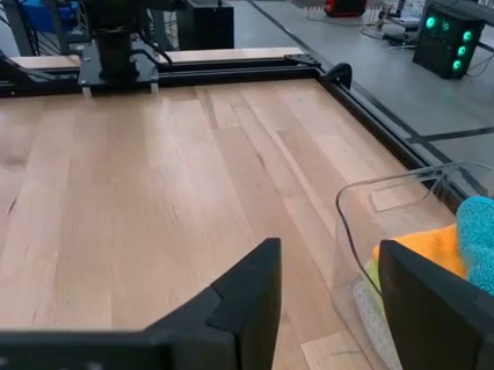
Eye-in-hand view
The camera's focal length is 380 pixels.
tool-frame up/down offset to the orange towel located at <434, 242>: down by 0.086 m
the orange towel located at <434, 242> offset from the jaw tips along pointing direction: 0.185 m
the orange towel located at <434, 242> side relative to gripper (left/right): right
